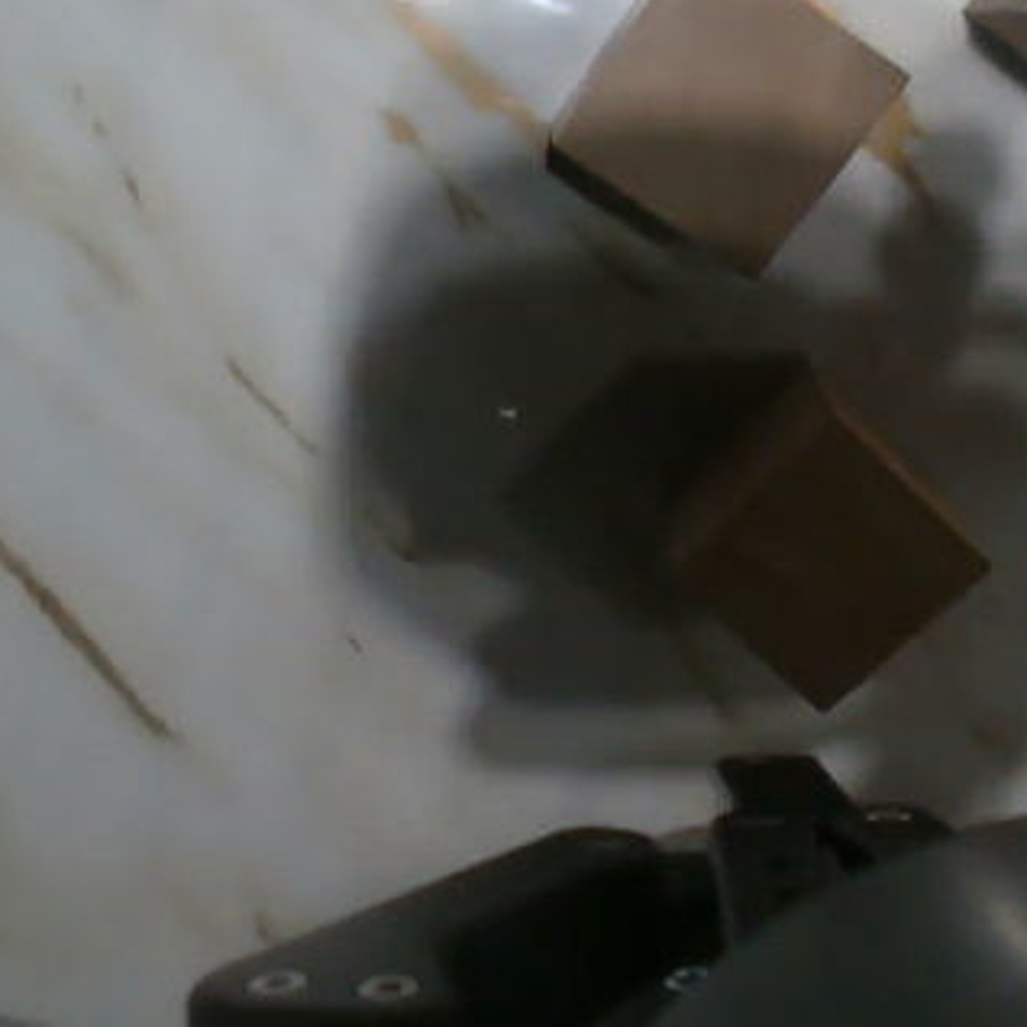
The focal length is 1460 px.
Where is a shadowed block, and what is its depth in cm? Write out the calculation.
Pixel: (828, 560)
Opposite edges: (723, 451), (904, 640)
Size in pixels = √((904 - 723)² + (640 - 451)²) = 262 px
True size ≈ 6.8 cm
Distance = focal length × true size / size in pixels = 1460 × 6.8 / 262 = 37.9 cm
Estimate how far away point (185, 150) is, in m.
0.398
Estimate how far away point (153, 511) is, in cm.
43.1
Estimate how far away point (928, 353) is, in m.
0.412
